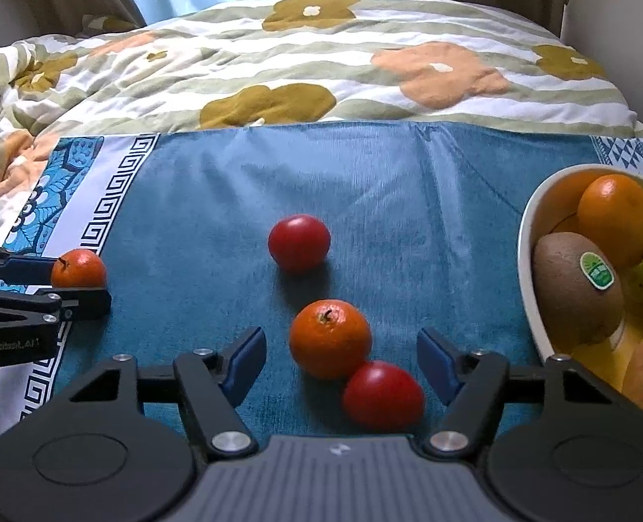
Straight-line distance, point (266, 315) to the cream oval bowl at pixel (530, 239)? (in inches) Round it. about 6 inches
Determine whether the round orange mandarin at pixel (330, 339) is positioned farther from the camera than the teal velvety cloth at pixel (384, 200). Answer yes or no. no
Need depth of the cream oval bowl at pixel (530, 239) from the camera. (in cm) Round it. about 17 centimetres
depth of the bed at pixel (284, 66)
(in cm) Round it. about 71 centimetres
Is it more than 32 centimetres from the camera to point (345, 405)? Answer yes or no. no
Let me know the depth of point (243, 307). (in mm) about 199 millimetres
